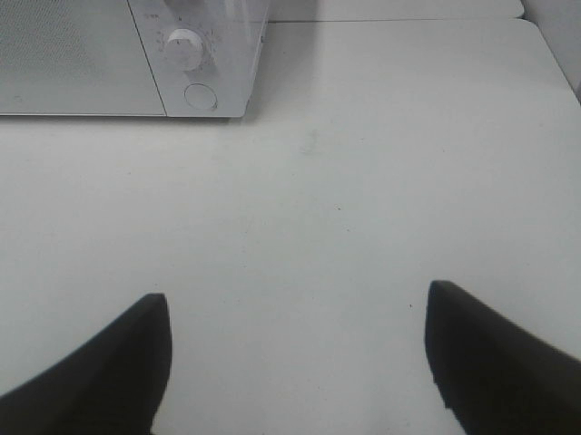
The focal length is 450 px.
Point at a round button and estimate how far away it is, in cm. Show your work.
Location: (201, 97)
Endpoints: (185, 96), (215, 96)
Span in the image = 215 − 185 = 30 px
Physical span ≈ 3.4 cm
Depth = focal length × physical span ÷ span in the image = 450 × 3.4 ÷ 30 = 51.0 cm
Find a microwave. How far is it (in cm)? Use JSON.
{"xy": [115, 58], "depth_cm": 48.0}
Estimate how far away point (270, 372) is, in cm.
35.6
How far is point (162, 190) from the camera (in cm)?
48.3
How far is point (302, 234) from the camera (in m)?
0.439
